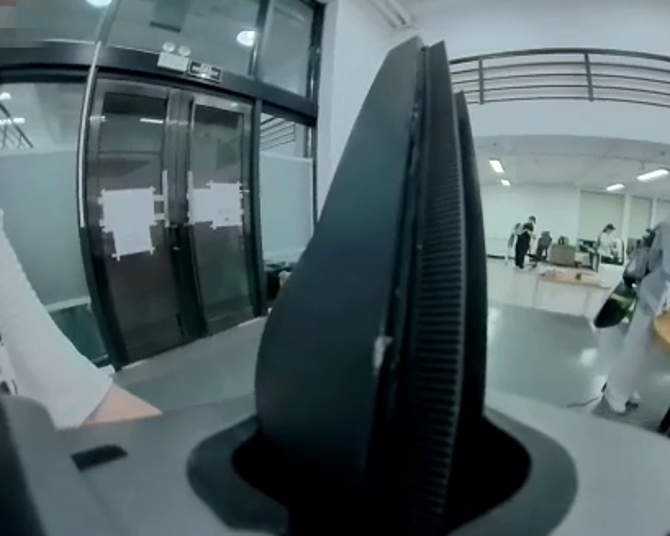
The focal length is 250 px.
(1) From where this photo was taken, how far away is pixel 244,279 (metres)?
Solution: The z-distance from the camera to pixel 244,279 is 2.892 m.
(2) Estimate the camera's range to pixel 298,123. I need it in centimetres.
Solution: The estimated depth of pixel 298,123 from the camera is 309.8 cm.
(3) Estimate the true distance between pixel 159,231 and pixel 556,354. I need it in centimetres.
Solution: The actual distance between pixel 159,231 and pixel 556,354 is close to 388.6 cm.
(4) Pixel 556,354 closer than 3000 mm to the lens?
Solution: yep
